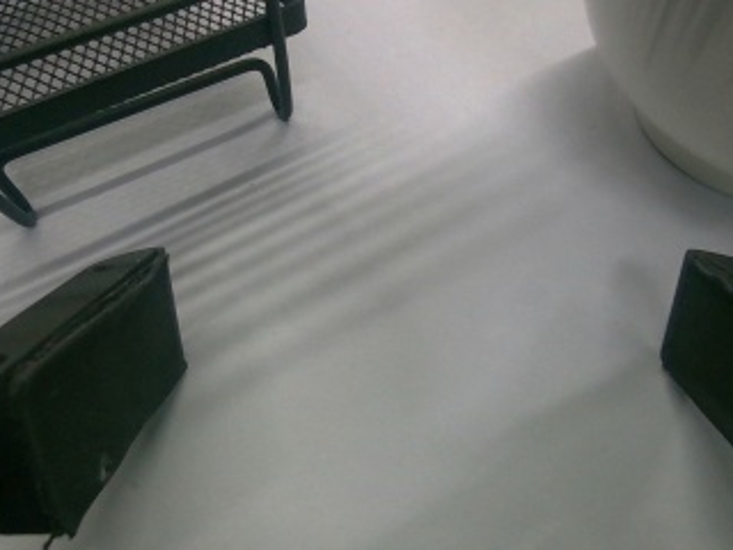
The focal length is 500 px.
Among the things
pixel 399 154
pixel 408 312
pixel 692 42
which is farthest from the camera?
pixel 399 154

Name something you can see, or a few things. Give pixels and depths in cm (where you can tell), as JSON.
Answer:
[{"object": "wire basket", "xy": [76, 69]}, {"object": "bare grey table", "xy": [420, 264], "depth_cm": 10.8}]

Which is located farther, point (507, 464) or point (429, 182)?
point (429, 182)

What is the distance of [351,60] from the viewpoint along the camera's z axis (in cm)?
14.1

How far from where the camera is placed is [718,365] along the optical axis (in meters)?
0.073

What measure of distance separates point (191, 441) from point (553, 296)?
0.251ft

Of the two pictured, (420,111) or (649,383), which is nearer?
(649,383)

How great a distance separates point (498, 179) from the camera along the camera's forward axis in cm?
11.9

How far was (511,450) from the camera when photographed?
3.50 inches

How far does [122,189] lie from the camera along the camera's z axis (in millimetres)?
120

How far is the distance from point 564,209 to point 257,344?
75 millimetres

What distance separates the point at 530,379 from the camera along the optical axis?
0.312 feet

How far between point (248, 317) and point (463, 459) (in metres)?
0.050

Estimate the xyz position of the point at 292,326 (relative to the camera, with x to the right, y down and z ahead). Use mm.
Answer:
(-15, 10, 102)

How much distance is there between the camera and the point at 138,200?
11.8 cm

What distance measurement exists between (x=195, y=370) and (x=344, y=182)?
0.176 feet

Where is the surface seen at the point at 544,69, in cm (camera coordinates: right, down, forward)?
(5.0, -5.8, 13.8)

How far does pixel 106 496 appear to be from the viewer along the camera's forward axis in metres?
0.087
